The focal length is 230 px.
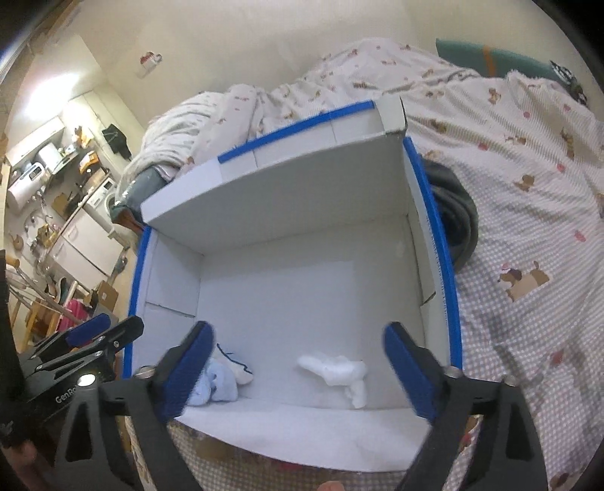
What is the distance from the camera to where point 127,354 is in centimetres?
21.8

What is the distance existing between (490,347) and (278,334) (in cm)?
25.3

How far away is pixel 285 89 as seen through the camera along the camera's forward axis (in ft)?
3.254

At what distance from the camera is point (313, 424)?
0.564ft

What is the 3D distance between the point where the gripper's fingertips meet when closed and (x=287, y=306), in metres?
0.155

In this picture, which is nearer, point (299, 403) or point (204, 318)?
point (299, 403)

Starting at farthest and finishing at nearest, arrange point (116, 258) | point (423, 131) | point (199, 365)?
1. point (116, 258)
2. point (423, 131)
3. point (199, 365)

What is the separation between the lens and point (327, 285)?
0.885 ft

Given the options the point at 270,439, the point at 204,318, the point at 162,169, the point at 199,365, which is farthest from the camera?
the point at 162,169

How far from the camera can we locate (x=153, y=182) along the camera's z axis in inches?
21.82

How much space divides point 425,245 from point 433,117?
48.2 centimetres

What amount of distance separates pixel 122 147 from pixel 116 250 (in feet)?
4.886

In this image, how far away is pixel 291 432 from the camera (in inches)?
6.04

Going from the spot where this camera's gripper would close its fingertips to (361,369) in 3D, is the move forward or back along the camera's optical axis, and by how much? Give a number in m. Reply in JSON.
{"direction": "forward", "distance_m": 0.073}

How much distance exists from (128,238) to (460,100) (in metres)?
1.213

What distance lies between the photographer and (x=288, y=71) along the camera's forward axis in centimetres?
116.2

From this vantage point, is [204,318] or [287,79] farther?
[287,79]

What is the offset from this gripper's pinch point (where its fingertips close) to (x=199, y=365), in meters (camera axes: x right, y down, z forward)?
(-0.046, 0.009, -0.040)

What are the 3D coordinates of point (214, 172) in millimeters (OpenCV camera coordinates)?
(-184, -192, 446)

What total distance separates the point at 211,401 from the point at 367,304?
21.0 cm

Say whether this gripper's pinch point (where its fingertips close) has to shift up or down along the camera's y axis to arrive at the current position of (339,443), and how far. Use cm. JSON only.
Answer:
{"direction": "down", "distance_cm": 9.5}

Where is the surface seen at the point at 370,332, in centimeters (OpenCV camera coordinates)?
(7.4, 7.4, 23.0)

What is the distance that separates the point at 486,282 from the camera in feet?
0.686

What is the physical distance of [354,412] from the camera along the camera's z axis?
19.6 centimetres

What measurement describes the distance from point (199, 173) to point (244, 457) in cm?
47.3

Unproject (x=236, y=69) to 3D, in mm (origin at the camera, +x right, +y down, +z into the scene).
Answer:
(-430, -1285, 1107)

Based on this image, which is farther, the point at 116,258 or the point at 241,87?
the point at 116,258
